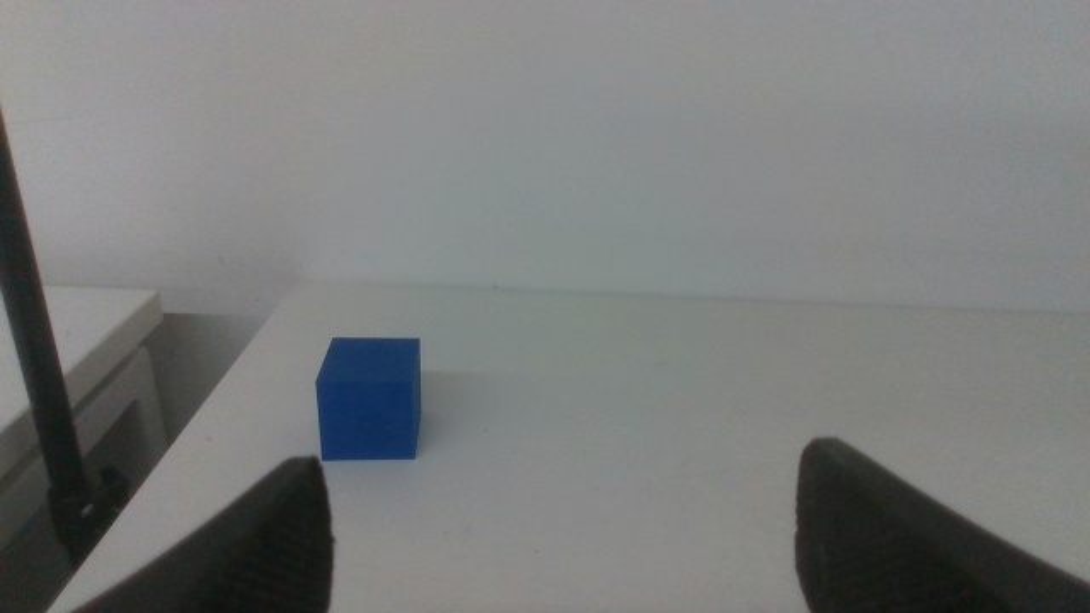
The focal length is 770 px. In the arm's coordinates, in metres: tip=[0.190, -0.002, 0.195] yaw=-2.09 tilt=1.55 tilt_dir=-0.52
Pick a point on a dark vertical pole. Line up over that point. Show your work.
Dark vertical pole: pixel (36, 368)
Going straight down, the gripper lands: below the picture
Error right in the picture ≈ -0.288 m
Error up in the picture ≈ 0.300 m
Picture right, in the arm's axes = (cos(yaw), sin(yaw)) = (cos(-2.09), sin(-2.09)) = (-0.496, -0.868)
Picture up, in the arm's axes = (-sin(yaw), cos(yaw)) = (0.868, -0.496)
Move = error right × picture right + error up × picture up = -0.288 × (-0.496, -0.868) + 0.300 × (0.868, -0.496) = (0.403, 0.101) m
Target = tip + move = (0.190, -0.002) + (0.403, 0.101) = (0.593, 0.099) m
Length of the move = √(0.403² + 0.101²) = 0.415 m
Lined up already (within 0.02 m)? 0.415 ≥ 0.02, so no
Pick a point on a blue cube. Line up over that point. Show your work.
Blue cube: pixel (370, 397)
Going straight down, the gripper lands: below the picture
Error right in the picture ≈ -0.093 m
Error up in the picture ≈ 0.269 m
Picture right, in the arm's axes = (cos(yaw), sin(yaw)) = (cos(-2.09), sin(-2.09)) = (-0.496, -0.868)
Picture up, in the arm's axes = (-sin(yaw), cos(yaw)) = (0.868, -0.496)
Move = error right × picture right + error up × picture up = -0.093 × (-0.496, -0.868) + 0.269 × (0.868, -0.496) = (0.280, -0.053) m
Target = tip + move = (0.190, -0.002) + (0.280, -0.053) = (0.470, -0.055) m
Length of the move = √(0.280² + (-0.053)²) = 0.285 m
Lined up already (within 0.02 m)? 0.285 ≥ 0.02, so no
